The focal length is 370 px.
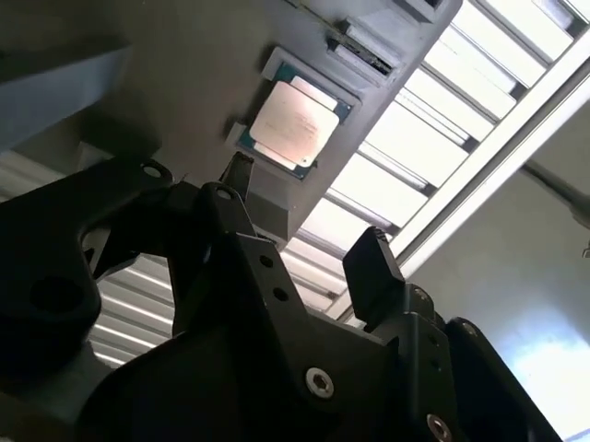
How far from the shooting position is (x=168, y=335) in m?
0.333

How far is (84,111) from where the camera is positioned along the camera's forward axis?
0.712 ft

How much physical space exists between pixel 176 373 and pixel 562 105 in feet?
0.875

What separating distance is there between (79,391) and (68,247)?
0.026 m

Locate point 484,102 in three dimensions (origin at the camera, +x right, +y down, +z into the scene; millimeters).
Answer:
(118, -73, 225)

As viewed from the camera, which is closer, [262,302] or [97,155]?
[262,302]

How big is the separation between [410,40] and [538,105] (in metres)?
0.097

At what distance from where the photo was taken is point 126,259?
0.097 metres

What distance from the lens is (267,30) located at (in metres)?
0.195

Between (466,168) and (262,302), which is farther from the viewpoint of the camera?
(466,168)

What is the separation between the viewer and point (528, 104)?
0.739 feet

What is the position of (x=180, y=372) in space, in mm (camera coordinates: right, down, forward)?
(-20, 26, 63)

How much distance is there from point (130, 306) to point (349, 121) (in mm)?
240

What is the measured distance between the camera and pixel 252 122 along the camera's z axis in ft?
0.698

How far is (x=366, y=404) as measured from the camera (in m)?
0.071

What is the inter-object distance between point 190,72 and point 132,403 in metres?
0.191

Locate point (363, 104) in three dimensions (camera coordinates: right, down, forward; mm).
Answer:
(41, -69, 216)

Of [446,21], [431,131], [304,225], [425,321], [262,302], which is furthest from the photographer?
[304,225]

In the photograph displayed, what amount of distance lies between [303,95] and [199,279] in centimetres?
14.2

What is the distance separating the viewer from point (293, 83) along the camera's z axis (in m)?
0.199

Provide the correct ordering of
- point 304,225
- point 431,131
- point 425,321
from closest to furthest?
1. point 425,321
2. point 431,131
3. point 304,225

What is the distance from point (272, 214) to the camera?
240 millimetres

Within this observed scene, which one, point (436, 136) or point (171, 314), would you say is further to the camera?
point (171, 314)
